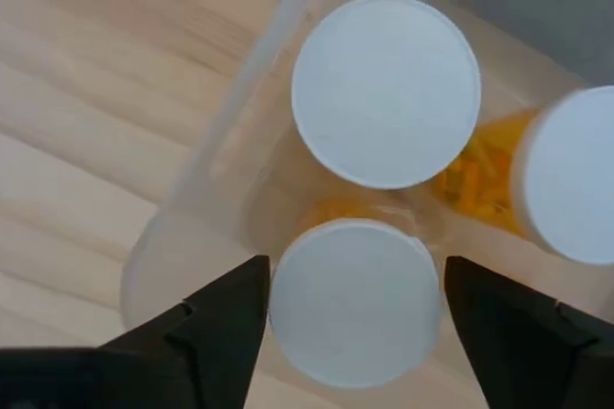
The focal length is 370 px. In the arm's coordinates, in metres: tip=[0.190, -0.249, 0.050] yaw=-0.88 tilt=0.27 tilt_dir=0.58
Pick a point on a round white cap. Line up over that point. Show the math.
Round white cap: at (600, 169)
Spot straight below the gripper: (363, 268)
Offset right in the picture ≈ 0.058 m
Offset up in the picture ≈ 0.030 m
Picture right, in the arm's axes = (cos(yaw), sin(yaw)) = (cos(-0.88), sin(-0.88)) = (0.637, -0.771)
Picture up, in the arm's axes = (-sin(yaw), cos(yaw)) = (0.771, 0.637)
Move = offset right × picture right + offset up × picture up = 0.058 × (0.637, -0.771) + 0.030 × (0.771, 0.637) = (0.060, -0.026) m
New position = tip + move = (0.190, -0.249) + (0.060, -0.026) = (0.250, -0.275) m
Length of the move = √(0.060² + (-0.026)²) = 0.065 m
Lined up before moving (within 0.02 m)? 0.065 ≥ 0.02, so no
